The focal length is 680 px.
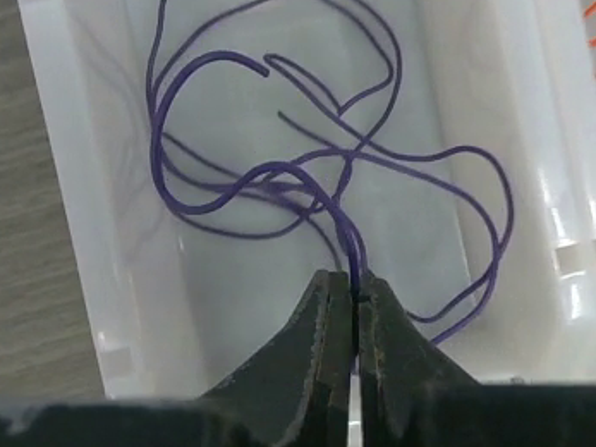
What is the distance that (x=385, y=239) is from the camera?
236 millimetres

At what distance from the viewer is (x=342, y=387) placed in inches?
3.51

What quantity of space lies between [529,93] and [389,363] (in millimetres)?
95

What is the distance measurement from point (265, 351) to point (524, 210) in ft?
0.32

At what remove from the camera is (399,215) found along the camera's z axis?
23.6cm

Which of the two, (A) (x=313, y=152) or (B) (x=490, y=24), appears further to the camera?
(A) (x=313, y=152)

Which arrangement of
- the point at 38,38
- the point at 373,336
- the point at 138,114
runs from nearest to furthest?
the point at 373,336
the point at 38,38
the point at 138,114

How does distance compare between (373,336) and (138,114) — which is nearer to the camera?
(373,336)

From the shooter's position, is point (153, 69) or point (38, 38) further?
point (153, 69)

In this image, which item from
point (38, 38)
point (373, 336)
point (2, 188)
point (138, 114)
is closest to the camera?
point (373, 336)

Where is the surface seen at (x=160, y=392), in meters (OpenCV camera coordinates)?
(-0.033, 0.041, 0.168)

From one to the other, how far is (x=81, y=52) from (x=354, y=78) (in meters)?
0.10

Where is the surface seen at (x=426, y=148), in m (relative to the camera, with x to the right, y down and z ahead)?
(0.046, -0.026, 0.235)

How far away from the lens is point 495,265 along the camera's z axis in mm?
191

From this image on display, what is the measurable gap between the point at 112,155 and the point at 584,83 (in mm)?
118

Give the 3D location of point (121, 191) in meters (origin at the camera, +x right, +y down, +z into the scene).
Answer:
(-0.043, -0.008, 0.172)

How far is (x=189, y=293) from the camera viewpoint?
9.24 inches

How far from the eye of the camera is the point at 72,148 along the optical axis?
15.9 centimetres

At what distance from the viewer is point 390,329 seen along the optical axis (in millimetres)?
108

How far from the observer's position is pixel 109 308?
0.527 feet

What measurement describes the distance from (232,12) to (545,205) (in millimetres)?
129

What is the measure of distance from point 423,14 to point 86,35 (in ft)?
0.37

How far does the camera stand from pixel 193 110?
0.23 meters
